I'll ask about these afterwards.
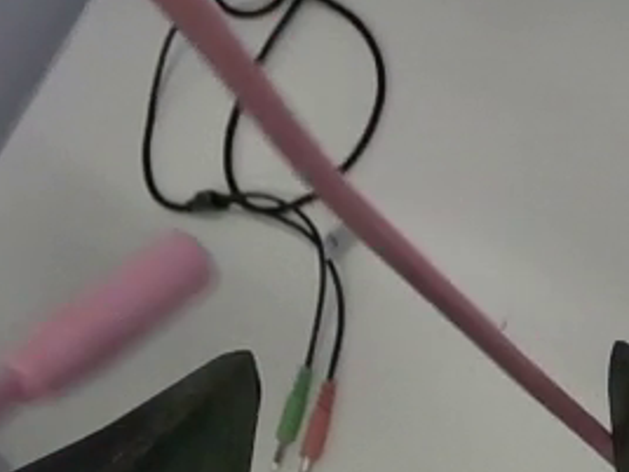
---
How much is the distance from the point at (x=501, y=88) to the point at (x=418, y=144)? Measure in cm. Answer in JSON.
{"value_cm": 4.7}
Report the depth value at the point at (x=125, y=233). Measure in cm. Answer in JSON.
{"value_cm": 55.1}
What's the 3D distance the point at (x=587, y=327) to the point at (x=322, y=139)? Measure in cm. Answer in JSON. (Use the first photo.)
{"value_cm": 18.6}
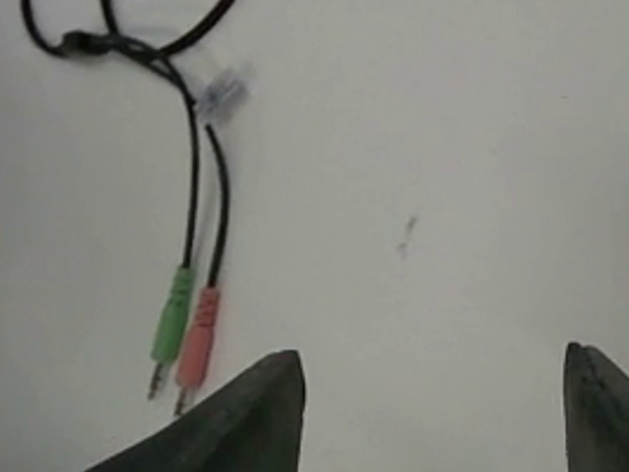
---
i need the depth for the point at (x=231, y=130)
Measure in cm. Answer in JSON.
{"value_cm": 33.9}
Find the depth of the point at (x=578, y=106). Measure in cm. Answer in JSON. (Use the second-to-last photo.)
{"value_cm": 38.6}
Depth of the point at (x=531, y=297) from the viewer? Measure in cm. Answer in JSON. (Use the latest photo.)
{"value_cm": 24.0}
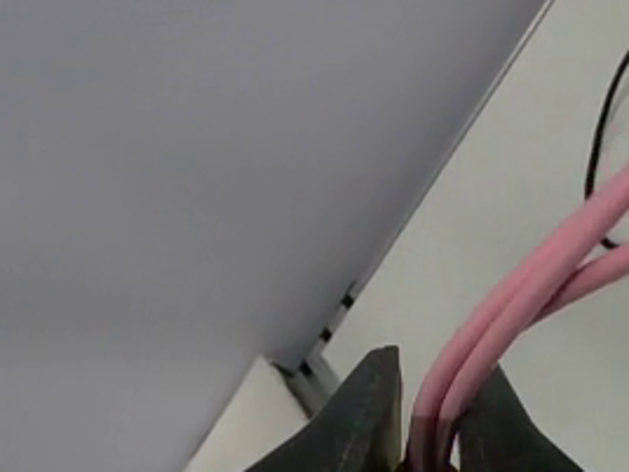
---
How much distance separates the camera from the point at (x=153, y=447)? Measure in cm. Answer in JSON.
{"value_cm": 71.3}
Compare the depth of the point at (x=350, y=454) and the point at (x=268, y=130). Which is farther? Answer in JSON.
{"value": "point at (x=268, y=130)"}
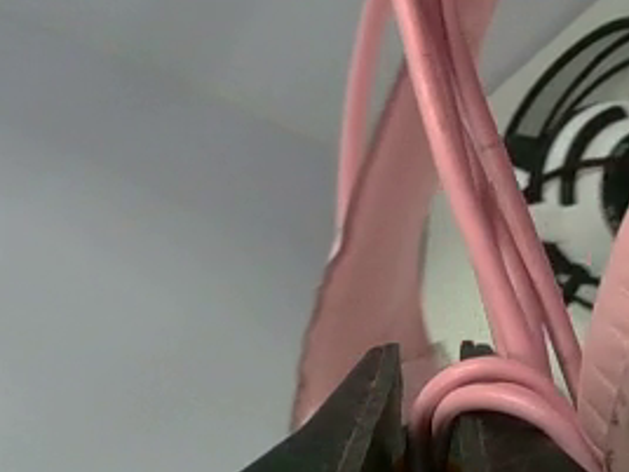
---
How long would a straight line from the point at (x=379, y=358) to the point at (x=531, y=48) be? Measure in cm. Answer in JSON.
{"value_cm": 63.6}
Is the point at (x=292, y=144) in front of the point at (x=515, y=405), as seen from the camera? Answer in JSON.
{"value": false}
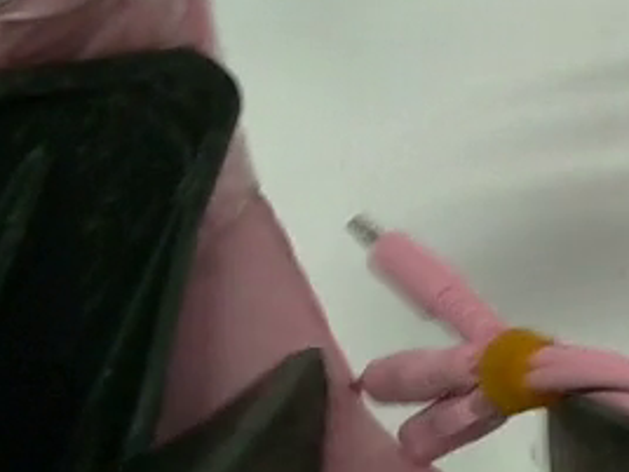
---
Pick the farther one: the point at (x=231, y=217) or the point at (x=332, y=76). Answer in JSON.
{"value": "point at (x=332, y=76)"}
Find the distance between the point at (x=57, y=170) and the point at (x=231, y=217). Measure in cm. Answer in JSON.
{"value_cm": 2.6}
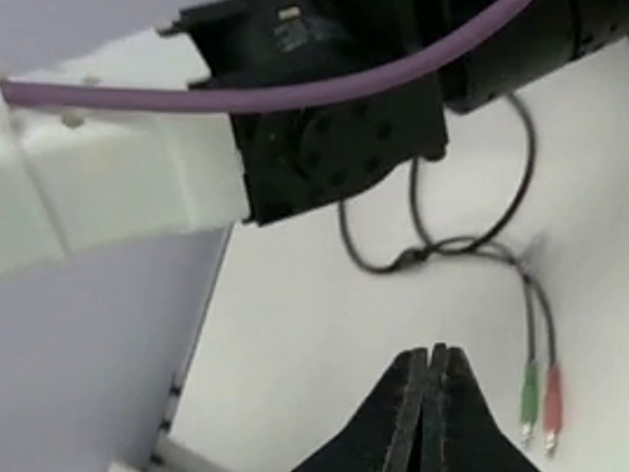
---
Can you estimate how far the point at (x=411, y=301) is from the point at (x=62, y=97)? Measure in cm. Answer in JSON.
{"value_cm": 32.7}
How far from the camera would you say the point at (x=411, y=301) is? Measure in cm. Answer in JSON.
{"value_cm": 59.0}
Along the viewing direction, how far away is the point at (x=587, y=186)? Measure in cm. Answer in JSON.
{"value_cm": 50.4}
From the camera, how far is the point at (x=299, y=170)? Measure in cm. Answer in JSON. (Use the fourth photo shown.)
{"value_cm": 87.8}
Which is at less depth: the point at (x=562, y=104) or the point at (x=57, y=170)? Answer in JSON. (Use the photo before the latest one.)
{"value": "point at (x=57, y=170)"}
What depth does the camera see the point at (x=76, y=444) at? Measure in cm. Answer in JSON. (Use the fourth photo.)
{"value_cm": 68.4}
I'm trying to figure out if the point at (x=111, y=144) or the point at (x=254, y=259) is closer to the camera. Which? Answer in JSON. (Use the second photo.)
{"value": "point at (x=254, y=259)"}
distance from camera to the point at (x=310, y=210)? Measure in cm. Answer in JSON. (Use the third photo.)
{"value_cm": 68.5}
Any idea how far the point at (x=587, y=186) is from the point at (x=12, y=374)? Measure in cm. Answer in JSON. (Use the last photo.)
{"value_cm": 48.4}
